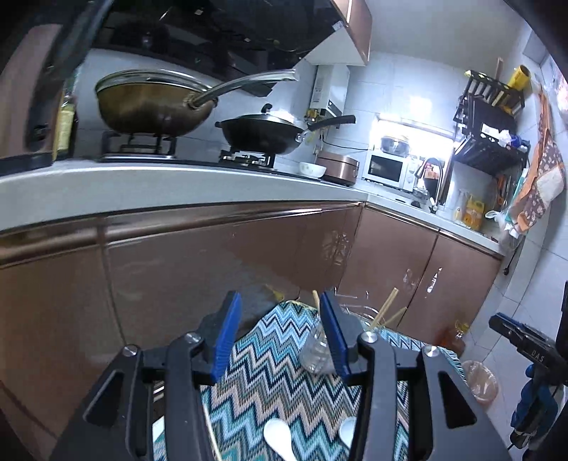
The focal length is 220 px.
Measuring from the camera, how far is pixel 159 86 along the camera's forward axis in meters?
0.29

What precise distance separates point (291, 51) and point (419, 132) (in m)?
1.23

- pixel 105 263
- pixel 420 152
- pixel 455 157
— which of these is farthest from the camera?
pixel 420 152

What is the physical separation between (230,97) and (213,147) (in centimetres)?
25.8

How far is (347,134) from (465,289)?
1441 mm

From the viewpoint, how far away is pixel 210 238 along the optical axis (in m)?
0.31

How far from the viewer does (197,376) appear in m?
0.07

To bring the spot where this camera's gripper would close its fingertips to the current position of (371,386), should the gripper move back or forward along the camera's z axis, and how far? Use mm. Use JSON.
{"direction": "back", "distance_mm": 76}

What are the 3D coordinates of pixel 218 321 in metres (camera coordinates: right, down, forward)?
(-0.029, 0.038, 0.092)

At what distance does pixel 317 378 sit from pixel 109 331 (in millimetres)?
376

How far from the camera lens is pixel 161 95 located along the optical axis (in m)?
0.30

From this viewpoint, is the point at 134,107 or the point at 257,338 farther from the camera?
the point at 257,338

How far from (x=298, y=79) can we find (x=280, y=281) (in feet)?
1.54

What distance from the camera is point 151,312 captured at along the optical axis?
0.837 feet

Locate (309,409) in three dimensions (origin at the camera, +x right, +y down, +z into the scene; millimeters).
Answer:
(50, 299, 292)

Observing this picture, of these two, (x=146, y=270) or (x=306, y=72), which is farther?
(x=306, y=72)

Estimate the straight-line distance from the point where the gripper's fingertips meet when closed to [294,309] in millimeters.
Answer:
480

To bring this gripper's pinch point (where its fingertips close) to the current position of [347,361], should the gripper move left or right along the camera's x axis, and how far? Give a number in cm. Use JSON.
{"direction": "right", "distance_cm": 2.6}

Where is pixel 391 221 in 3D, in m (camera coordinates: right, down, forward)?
(0.587, -0.092, 1.057)

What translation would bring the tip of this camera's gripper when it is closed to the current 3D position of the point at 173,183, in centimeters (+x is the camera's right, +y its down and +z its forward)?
(-12.3, -9.8, 9.3)

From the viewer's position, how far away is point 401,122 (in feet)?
4.48

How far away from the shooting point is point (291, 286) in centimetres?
64.4

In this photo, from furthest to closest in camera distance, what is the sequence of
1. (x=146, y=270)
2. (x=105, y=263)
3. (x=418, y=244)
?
(x=418, y=244) > (x=146, y=270) > (x=105, y=263)

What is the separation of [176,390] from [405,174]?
67.42 inches

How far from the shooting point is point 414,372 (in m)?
0.06

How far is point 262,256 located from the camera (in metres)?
0.45
